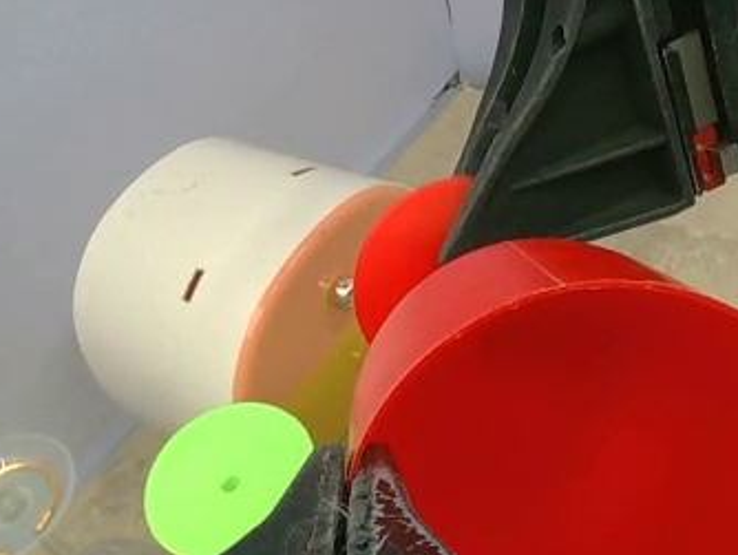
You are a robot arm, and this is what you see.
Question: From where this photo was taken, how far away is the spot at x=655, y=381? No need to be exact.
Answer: 16 centimeters

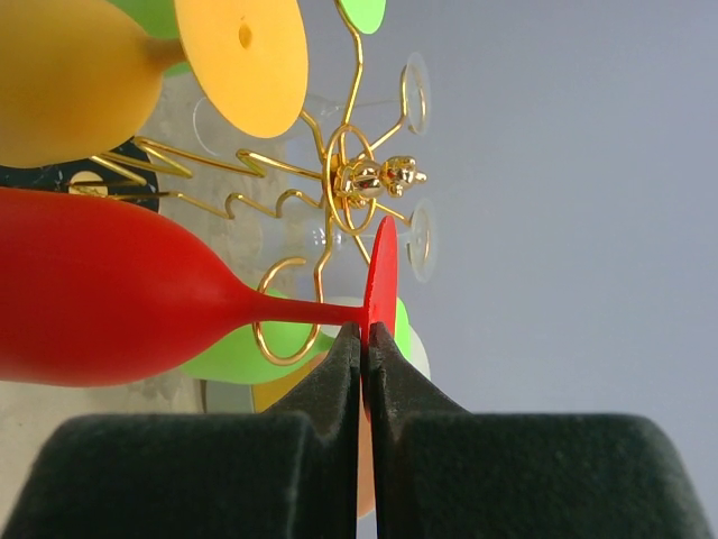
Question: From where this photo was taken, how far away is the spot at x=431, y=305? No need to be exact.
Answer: 67 centimeters

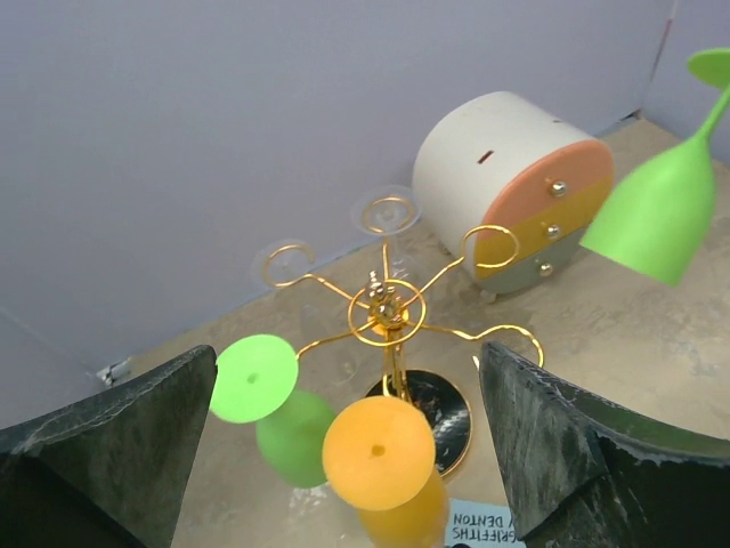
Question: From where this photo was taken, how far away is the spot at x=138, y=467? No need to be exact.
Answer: 10 centimeters

